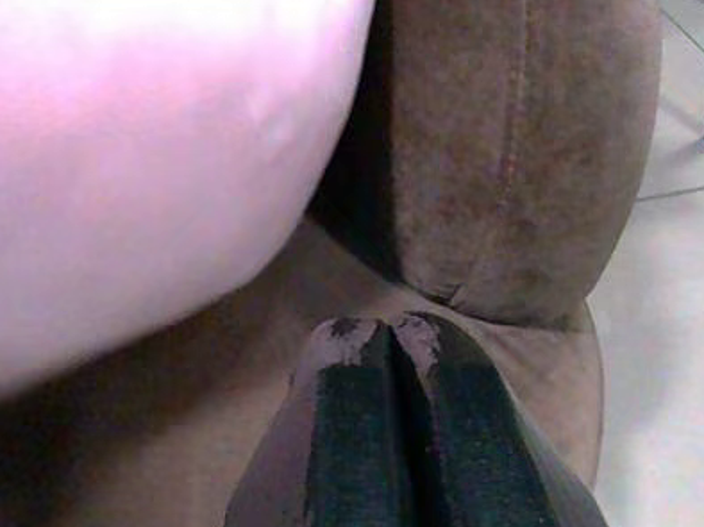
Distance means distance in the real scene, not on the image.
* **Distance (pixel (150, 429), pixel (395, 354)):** 32.4 cm
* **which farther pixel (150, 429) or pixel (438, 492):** Pixel (150, 429)
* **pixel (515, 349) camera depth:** 41.2 cm
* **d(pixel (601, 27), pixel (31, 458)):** 35.0 cm
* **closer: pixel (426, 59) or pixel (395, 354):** Pixel (395, 354)
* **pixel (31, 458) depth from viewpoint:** 37.0 cm
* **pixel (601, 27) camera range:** 32.4 cm
